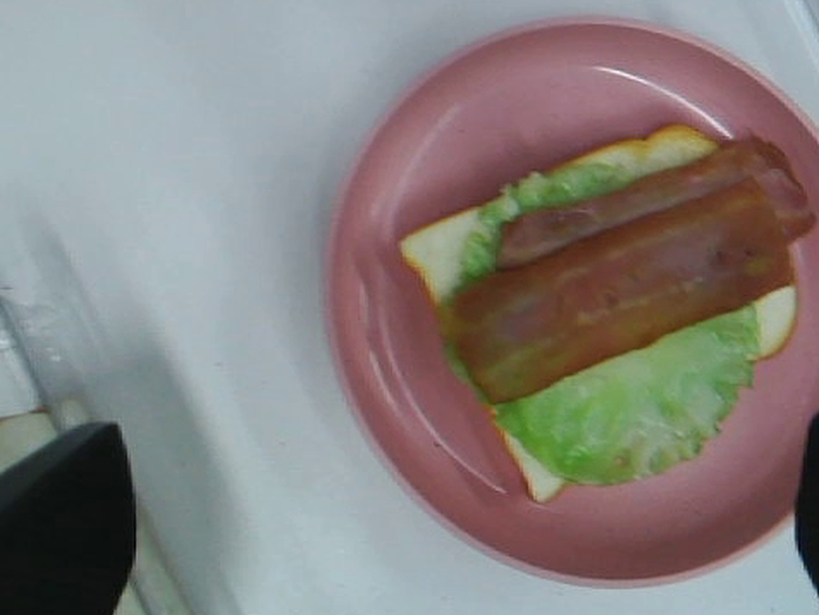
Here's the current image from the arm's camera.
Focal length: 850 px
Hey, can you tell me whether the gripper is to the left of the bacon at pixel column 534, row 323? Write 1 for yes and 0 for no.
1
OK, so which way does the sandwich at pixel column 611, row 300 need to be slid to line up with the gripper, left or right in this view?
left
